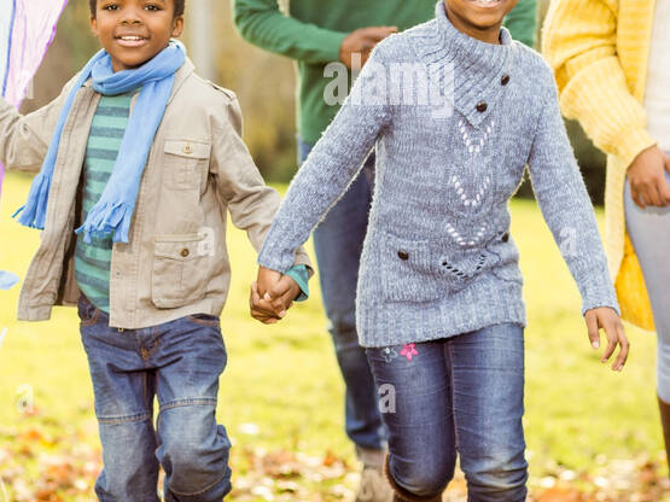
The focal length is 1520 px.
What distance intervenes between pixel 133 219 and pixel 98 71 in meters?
0.41

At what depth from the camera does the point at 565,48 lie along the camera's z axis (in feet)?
14.4

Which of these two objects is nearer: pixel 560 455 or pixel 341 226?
pixel 341 226

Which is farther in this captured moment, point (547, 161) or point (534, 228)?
point (534, 228)

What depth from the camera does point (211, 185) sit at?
4004mm

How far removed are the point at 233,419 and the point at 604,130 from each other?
4094 millimetres

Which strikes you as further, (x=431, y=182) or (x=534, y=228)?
(x=534, y=228)

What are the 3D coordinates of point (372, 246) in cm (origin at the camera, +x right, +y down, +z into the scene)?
(10, -1, 390)

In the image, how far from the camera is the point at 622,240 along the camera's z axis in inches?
178

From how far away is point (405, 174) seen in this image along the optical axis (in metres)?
3.83

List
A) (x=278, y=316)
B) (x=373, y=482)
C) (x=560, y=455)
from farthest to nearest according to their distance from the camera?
(x=560, y=455)
(x=373, y=482)
(x=278, y=316)

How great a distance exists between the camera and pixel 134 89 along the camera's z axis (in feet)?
12.9

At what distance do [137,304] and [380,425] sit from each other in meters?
1.71

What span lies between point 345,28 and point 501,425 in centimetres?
167

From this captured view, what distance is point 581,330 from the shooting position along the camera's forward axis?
1106 centimetres

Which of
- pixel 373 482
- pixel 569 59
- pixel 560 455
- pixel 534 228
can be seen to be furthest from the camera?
pixel 534 228

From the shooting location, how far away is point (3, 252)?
13.7 metres

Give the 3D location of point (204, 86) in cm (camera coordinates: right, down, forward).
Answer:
(-34, -43, 400)

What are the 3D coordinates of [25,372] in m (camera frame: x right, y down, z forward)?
(-1.84, 0.72, 9.22)

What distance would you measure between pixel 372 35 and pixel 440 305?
1041mm

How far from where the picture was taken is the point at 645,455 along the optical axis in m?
7.49

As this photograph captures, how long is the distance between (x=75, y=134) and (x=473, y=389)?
121cm

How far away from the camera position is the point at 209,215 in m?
3.94
